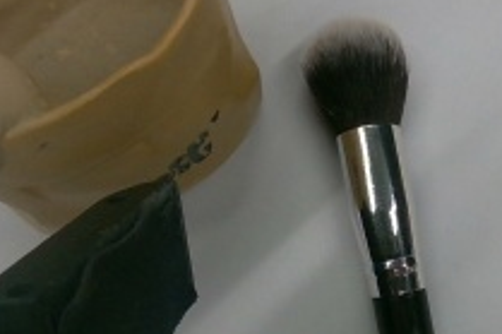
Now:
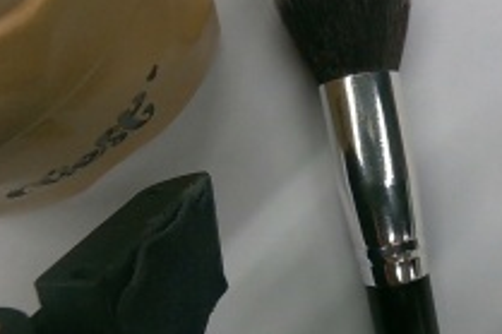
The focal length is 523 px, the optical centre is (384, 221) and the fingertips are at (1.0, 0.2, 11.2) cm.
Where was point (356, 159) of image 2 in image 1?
[364, 191]
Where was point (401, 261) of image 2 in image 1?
[401, 275]
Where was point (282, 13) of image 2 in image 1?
[310, 82]
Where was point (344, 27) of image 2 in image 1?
[357, 91]
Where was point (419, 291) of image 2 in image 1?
[417, 303]
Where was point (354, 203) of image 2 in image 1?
[363, 228]
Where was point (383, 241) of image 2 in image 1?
[386, 259]
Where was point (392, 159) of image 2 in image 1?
[394, 191]
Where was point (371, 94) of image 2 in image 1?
[377, 140]
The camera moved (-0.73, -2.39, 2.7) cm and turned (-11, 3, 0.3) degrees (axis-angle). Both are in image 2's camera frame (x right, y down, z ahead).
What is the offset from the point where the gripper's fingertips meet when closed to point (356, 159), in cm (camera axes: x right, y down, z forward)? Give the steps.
Same point in image 1: (364, 191)
Lens distortion: small
Corrected for the turn = (364, 191) rotated by (11, -3, -0.3) degrees = (335, 88)
Parallax in y = 88 − 159 = -71 px
Pixels from centre = 88 − 221 = -133 px
Depth = (focal length × move down − pixels from centre × move ahead) ÷ parallax = (523 × (-2.39) − (-133) × 2.7) ÷ (-71) = (-1249.97 − (-359.1)) ÷ (-71) = -890.87 ÷ (-71) = 12.5 cm
Right of the camera = (x − centre x) × depth ÷ focal length = (356 − 384) × 12.5 ÷ 523 = -0.7 cm
Down from the camera = (y − centre y) × depth ÷ focal length = (159 − 221) × 12.5 ÷ 523 = -1.5 cm
Offset = (right, down, depth) − fingertips = (-0.7, -1.5, 12.5) − (1.0, 0.2, 11.2) = (-1.7, -1.7, 1.3) cm
Is that point where the fingertips would close? no
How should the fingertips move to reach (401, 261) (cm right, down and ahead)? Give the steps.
Same point in image 1: (401, 275)
Lens distortion: small
Corrected for the turn = (401, 275) rotated by (11, -3, -0.3) degrees = (374, 174)
Parallax in y = 174 − 261 = -87 px
Pixels from centre = 174 − 221 = -47 px
Depth = (focal length × move down − pixels from centre × move ahead) ÷ parallax = (523 × (-2.39) − (-47) × 2.7) ÷ (-87) = (-1249.97 − (-126.9)) ÷ (-87) = -1123.07 ÷ (-87) = 12.9 cm
Right of the camera = (x − centre x) × depth ÷ focal length = (401 − 384) × 12.9 ÷ 523 = 0.4 cm
Down from the camera = (y − centre y) × depth ÷ focal length = (261 − 221) × 12.9 ÷ 523 = 1.0 cm
Offset = (right, down, depth) − fingertips = (0.4, 1.0, 12.9) − (1.0, 0.2, 11.2) = (-0.6, 0.8, 1.7) cm
Is that point where the fingertips would close? maybe
